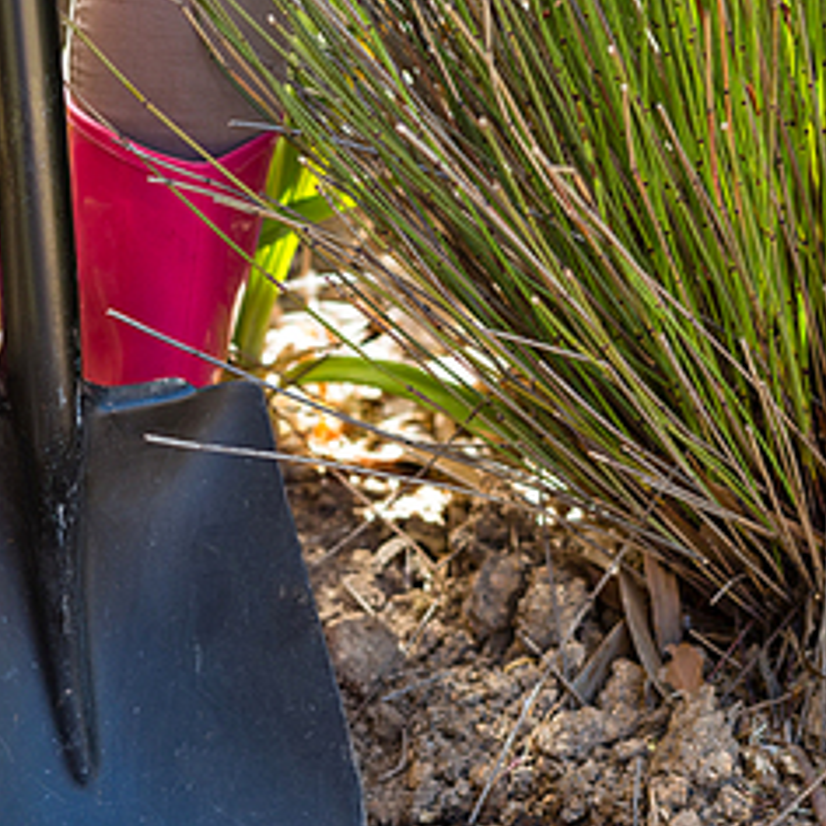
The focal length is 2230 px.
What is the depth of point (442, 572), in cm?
129.4
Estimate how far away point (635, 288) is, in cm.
103.4
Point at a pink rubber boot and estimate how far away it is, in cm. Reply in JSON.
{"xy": [159, 250], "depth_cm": 119.7}
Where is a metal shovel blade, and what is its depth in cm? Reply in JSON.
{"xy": [159, 705], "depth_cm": 114.0}
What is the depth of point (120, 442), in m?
1.136
